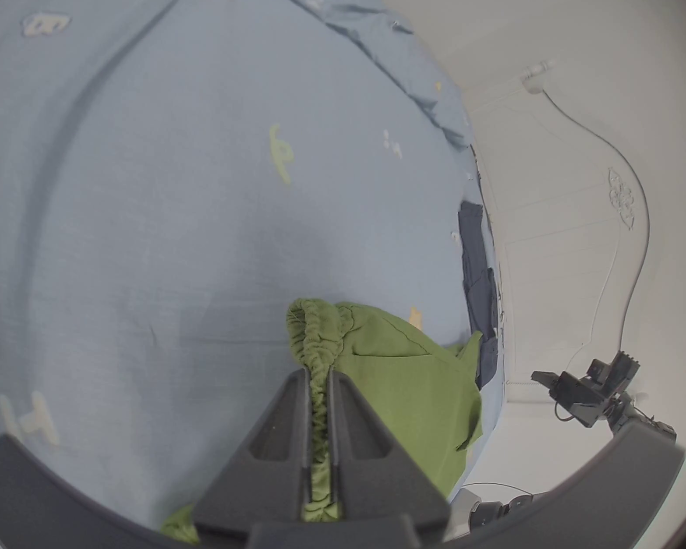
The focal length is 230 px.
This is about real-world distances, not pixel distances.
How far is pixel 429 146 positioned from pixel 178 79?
18.35 inches

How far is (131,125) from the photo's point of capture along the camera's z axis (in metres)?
0.077

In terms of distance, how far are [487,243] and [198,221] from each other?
0.810m

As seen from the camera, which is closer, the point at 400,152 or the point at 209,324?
the point at 209,324

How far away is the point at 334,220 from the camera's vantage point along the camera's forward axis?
0.186 meters

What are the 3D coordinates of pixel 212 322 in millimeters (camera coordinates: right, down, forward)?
(-69, 27, 109)

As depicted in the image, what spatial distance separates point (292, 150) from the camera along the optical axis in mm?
162

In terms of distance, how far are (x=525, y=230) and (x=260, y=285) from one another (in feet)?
3.229

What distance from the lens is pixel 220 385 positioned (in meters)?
0.107

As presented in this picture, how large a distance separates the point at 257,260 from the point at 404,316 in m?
0.175

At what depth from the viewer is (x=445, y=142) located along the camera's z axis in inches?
21.41

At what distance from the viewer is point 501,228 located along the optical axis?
81.1cm

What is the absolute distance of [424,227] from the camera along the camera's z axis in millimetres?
320

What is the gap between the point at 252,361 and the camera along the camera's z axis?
12.3 cm

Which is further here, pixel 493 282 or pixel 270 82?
pixel 493 282

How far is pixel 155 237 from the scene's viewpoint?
3.56 inches

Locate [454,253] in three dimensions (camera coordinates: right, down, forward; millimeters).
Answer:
(210, -36, 408)

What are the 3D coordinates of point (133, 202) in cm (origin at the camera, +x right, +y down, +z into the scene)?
(-10.5, -3.5, 8.2)

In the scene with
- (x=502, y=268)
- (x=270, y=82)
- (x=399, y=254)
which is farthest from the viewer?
(x=502, y=268)

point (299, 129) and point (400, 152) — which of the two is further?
point (400, 152)

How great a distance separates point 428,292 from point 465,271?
20.5 centimetres

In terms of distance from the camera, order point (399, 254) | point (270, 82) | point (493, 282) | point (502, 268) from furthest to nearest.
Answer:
point (502, 268)
point (493, 282)
point (399, 254)
point (270, 82)

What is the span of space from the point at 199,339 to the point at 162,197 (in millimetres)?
78
